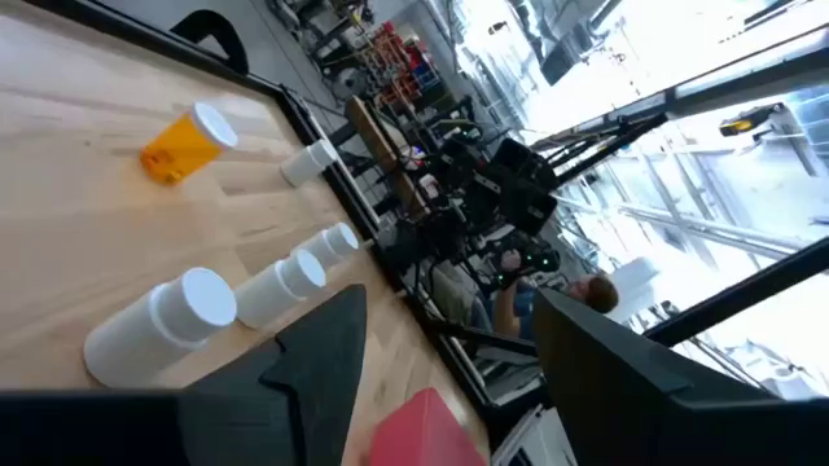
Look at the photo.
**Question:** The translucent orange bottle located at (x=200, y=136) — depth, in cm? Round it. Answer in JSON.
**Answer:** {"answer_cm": 33}

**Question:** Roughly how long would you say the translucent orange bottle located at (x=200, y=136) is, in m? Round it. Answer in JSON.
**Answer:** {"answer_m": 0.08}

